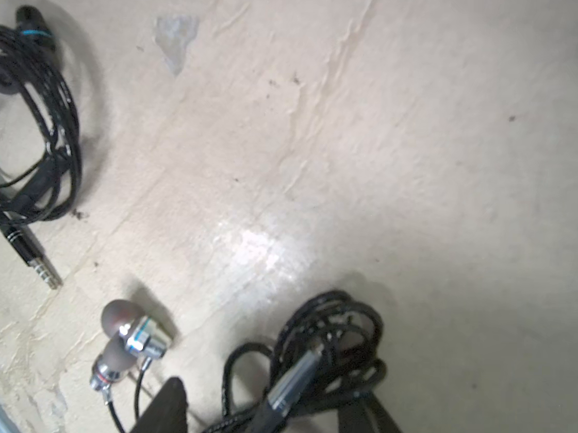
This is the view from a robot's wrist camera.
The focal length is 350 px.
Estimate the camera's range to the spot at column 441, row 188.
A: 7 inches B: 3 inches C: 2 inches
B
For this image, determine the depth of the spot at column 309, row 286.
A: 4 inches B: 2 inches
A
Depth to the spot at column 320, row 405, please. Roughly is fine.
4 inches
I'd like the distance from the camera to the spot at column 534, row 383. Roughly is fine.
3 inches
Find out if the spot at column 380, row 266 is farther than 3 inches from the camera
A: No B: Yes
B
